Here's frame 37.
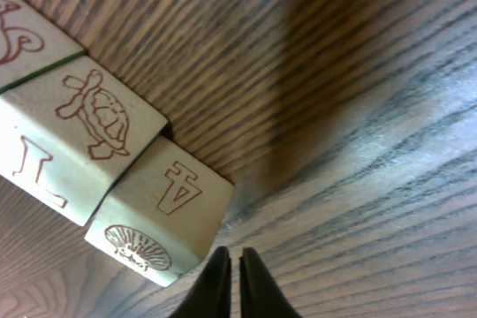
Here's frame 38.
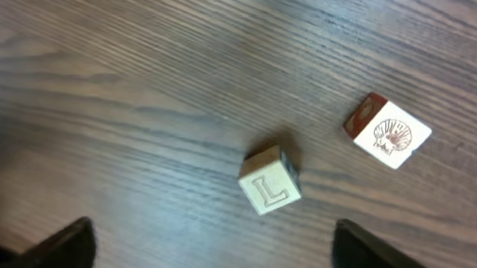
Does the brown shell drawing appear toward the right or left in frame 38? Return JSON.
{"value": "right"}
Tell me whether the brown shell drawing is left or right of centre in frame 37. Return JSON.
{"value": "left"}
